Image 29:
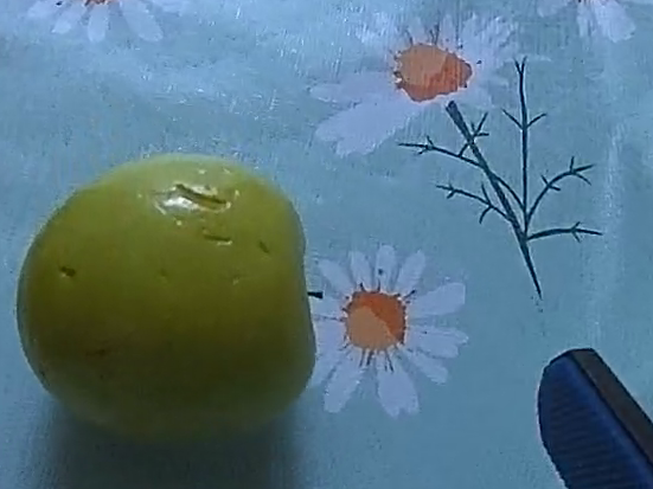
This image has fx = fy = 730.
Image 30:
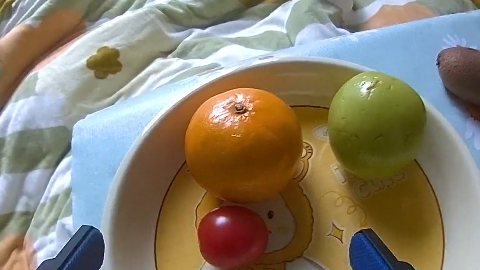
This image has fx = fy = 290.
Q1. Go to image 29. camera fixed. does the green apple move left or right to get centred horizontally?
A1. Right

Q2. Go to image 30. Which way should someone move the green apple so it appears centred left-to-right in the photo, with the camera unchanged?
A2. Left

